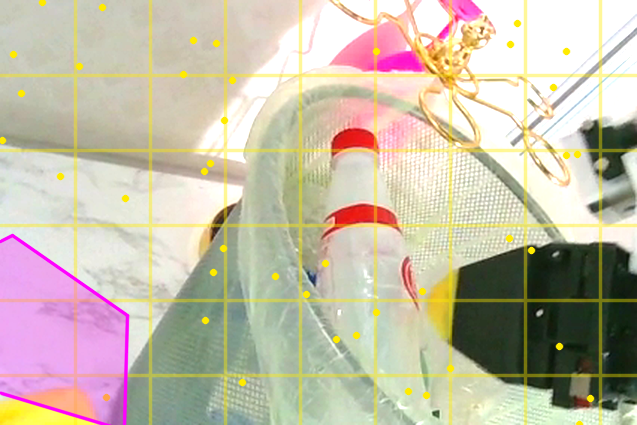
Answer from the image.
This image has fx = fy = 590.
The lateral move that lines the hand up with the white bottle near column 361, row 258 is 0.7 centimeters left.
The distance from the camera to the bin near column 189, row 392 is 32.4 centimeters.
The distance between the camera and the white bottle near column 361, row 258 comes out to 31.6 centimeters.
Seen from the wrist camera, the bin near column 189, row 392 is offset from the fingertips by 10.2 centimeters left.
